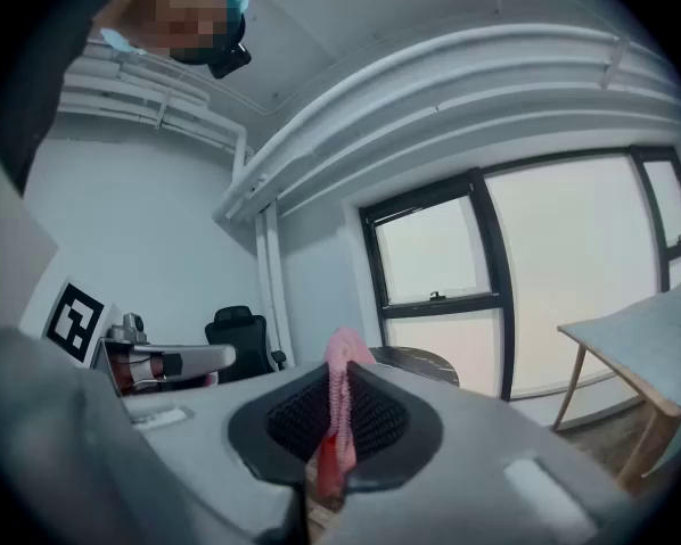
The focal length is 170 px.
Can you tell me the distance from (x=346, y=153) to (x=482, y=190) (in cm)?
93.3

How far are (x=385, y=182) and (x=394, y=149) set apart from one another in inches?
8.93

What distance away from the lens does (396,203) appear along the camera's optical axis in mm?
1239

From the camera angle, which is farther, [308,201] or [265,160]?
[308,201]

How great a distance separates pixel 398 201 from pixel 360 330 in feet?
3.266

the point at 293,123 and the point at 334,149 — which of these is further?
the point at 334,149

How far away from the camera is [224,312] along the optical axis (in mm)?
1230

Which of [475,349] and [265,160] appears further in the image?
[475,349]

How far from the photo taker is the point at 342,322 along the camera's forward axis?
1.215 meters

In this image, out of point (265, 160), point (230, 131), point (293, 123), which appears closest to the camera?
point (293, 123)

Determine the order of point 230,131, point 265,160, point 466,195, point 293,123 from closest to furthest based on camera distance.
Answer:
point 293,123 → point 265,160 → point 466,195 → point 230,131

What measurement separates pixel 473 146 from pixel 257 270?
199.7 centimetres

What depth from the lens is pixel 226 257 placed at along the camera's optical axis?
1.429 m

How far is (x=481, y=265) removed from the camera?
0.989 m

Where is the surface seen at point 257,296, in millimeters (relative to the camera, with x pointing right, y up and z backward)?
(-828, -240, -1618)

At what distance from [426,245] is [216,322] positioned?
1.727 metres

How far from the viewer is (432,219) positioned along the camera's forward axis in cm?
115.1

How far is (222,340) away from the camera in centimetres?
116.7

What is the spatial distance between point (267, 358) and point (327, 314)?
0.659 meters

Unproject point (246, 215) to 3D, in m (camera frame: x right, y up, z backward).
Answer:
(-0.870, 0.528, -1.435)

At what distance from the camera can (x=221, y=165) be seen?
57.35 inches

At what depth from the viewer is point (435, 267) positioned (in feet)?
3.847

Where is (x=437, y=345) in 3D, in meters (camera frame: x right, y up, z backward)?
(0.738, -0.554, -1.143)
